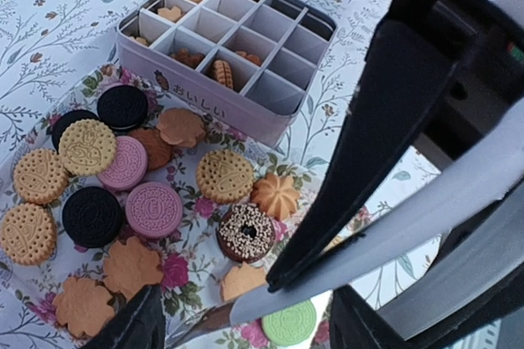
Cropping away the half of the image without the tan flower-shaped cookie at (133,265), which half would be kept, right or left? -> left
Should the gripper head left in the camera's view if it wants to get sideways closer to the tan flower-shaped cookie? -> yes
